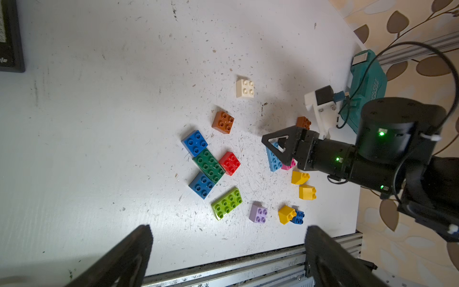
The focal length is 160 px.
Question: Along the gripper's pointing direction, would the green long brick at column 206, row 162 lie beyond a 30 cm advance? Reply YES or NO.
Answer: NO

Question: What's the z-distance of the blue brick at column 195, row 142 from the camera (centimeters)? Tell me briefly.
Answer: Roughly 27.0 cm.

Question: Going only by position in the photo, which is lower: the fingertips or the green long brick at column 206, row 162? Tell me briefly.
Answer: The fingertips are lower in the photo.

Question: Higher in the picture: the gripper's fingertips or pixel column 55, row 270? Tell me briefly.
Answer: In the picture, the gripper's fingertips appear higher than pixel column 55, row 270.

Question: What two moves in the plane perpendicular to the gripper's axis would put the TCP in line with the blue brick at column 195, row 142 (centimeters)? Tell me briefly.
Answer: Go 5.6 cm to the left and 3.3 cm down.

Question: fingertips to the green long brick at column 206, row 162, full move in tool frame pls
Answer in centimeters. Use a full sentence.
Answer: The gripper should go 4.0 cm to the left, 7.1 cm down and 18.2 cm forward.

